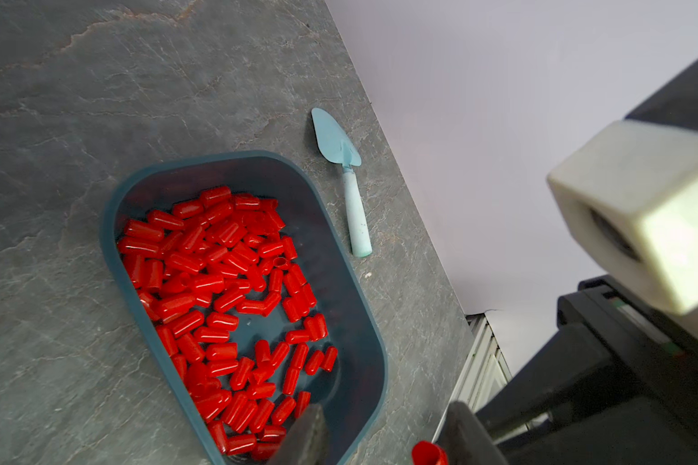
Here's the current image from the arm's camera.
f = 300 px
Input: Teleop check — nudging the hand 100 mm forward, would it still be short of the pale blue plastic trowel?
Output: Yes
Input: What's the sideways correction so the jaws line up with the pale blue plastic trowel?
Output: Left by 43 mm
